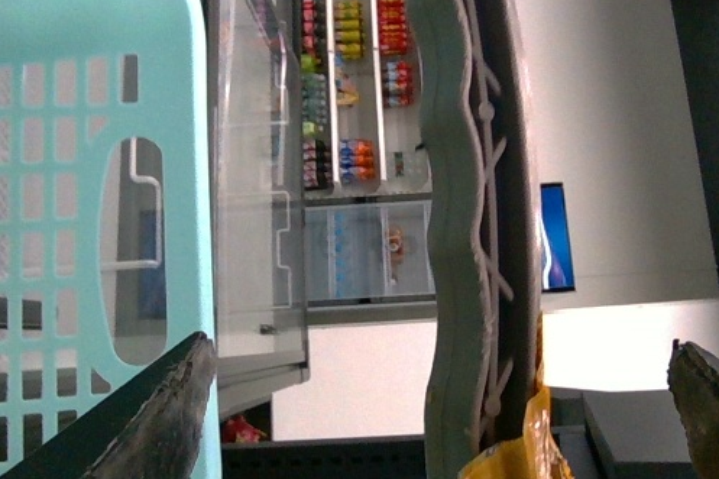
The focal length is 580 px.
**Question:** left or right of the gripper, the teal basket seen at (60, 172)?
**Answer:** left

**Question:** Along the approach direction, how far must the gripper still advance to reach the teal basket seen at (60, 172)? No need to be exact. Spell it out.
**Answer:** eighteen centimetres

